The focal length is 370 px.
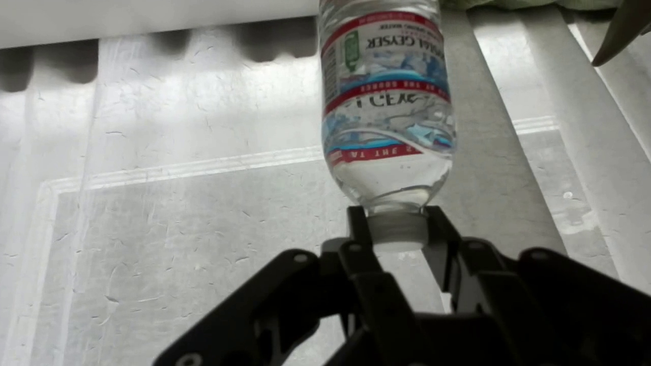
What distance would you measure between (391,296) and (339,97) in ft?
0.32

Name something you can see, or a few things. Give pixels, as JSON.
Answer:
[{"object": "water bottle", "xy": [386, 102]}]

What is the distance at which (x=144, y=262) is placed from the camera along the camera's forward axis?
252mm

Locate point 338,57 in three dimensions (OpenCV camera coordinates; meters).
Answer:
(0.005, -0.057, 0.168)

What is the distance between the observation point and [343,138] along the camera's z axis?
0.16m

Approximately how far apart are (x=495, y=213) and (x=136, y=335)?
24.9cm

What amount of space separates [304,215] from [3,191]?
25.0cm

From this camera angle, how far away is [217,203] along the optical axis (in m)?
0.27

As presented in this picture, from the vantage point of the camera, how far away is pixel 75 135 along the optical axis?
31.5 centimetres

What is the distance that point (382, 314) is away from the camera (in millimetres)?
86

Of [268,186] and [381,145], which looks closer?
[381,145]

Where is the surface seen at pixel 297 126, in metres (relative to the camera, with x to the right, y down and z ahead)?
(-0.025, -0.047, 0.301)

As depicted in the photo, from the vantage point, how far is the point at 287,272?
4.32 inches

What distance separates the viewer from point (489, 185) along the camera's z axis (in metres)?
0.27

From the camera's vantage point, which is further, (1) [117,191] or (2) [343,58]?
(1) [117,191]

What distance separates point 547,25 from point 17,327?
1.583ft

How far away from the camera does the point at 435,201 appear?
0.27m

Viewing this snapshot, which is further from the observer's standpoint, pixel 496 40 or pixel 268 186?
pixel 496 40
